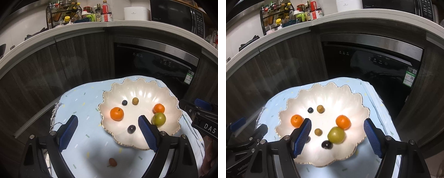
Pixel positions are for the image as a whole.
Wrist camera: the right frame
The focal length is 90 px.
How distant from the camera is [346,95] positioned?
30.8 centimetres

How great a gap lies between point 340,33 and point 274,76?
46.8cm

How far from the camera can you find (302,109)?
0.328m

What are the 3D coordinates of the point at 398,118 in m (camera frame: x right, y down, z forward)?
(0.374, 0.168, 0.420)

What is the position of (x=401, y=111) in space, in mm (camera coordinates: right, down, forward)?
(363, 119, 381)

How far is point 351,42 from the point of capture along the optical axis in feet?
1.343

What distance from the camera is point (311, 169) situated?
17.0cm

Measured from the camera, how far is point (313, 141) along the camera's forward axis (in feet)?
0.770

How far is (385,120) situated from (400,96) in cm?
19.9

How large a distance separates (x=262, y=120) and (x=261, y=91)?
218mm

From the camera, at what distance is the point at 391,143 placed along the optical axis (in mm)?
58

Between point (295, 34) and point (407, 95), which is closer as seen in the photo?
point (407, 95)

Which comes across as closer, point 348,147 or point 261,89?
point 348,147

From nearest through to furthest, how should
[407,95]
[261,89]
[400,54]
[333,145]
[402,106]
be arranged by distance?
[333,145]
[400,54]
[407,95]
[402,106]
[261,89]

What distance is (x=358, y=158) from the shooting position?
182mm

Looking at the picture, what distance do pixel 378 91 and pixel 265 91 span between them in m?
0.692

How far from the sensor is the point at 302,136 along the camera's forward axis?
0.081m
